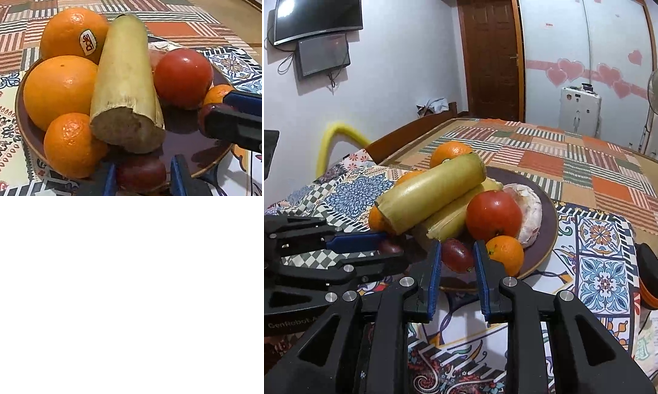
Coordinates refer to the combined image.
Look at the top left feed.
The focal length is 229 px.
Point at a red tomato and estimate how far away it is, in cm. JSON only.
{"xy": [184, 77], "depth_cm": 16.7}
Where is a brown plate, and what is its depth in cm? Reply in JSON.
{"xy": [197, 158], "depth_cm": 15.5}
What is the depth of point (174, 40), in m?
0.73
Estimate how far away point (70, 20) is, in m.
0.17
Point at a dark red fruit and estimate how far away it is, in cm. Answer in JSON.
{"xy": [142, 172], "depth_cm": 11.8}
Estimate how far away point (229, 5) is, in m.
1.23
